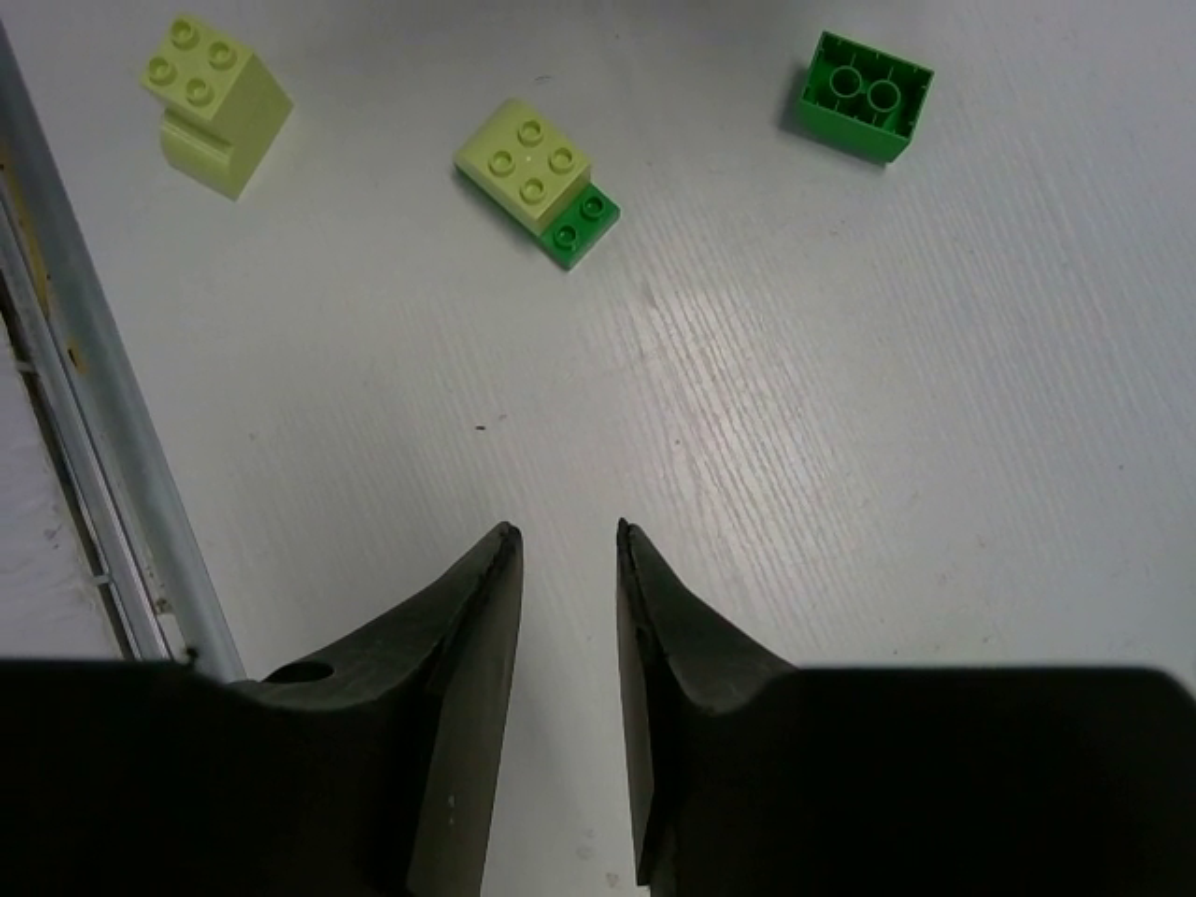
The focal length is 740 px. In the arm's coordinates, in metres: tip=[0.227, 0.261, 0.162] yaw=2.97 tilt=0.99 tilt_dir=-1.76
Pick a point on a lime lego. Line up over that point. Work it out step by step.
Lime lego: pixel (219, 103)
Going straight down, the gripper lands at: (571, 536)
Gap right in the picture: about -0.132 m
Gap up in the picture: about 0.157 m
Picture right, in the arm's axes = (cos(yaw), sin(yaw)) = (cos(2.97), sin(2.97)) = (-0.985, 0.171)
Picture up, in the arm's axes = (-sin(yaw), cos(yaw)) = (-0.171, -0.985)
Move = gap right * picture right + gap up * picture up = -0.132 * (-0.985, 0.171) + 0.157 * (-0.171, -0.985) = (0.103, -0.177) m
Target = tip + move = (0.227, 0.261) + (0.103, -0.177) = (0.330, 0.084) m
Length of the move = sqrt(0.103^2 + (-0.177)^2) = 0.205 m
Lined up before the move (within 0.02 m)? 0.205 >= 0.02, so no
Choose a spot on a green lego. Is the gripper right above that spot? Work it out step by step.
Green lego: pixel (860, 94)
Going straight down, the gripper lands at: (571, 536)
Gap right in the picture: about 0.113 m
Gap up in the picture: about 0.177 m
Picture right, in the arm's axes = (cos(yaw), sin(yaw)) = (cos(2.97), sin(2.97)) = (-0.985, 0.171)
Picture up, in the arm's axes = (-sin(yaw), cos(yaw)) = (-0.171, -0.985)
Move = gap right * picture right + gap up * picture up = 0.113 * (-0.985, 0.171) + 0.177 * (-0.171, -0.985) = (-0.142, -0.155) m
Target = tip + move = (0.227, 0.261) + (-0.142, -0.155) = (0.085, 0.106) m
Length of the move = sqrt((-0.142)^2 + (-0.155)^2) = 0.210 m
Lined up (within 0.02 m)? 0.210 >= 0.02, so no
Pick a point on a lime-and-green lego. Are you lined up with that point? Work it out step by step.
Lime-and-green lego: pixel (539, 178)
Going straight down, the gripper lands at: (571, 536)
Gap right in the picture: about -0.014 m
Gap up in the picture: about 0.134 m
Picture right, in the arm's axes = (cos(yaw), sin(yaw)) = (cos(2.97), sin(2.97)) = (-0.985, 0.171)
Picture up, in the arm's axes = (-sin(yaw), cos(yaw)) = (-0.171, -0.985)
Move = gap right * picture right + gap up * picture up = -0.014 * (-0.985, 0.171) + 0.134 * (-0.171, -0.985) = (-0.009, -0.134) m
Target = tip + move = (0.227, 0.261) + (-0.009, -0.134) = (0.218, 0.127) m
Length of the move = sqrt((-0.009)^2 + (-0.134)^2) = 0.134 m
Lined up (within 0.02 m)? 0.134 >= 0.02, so no
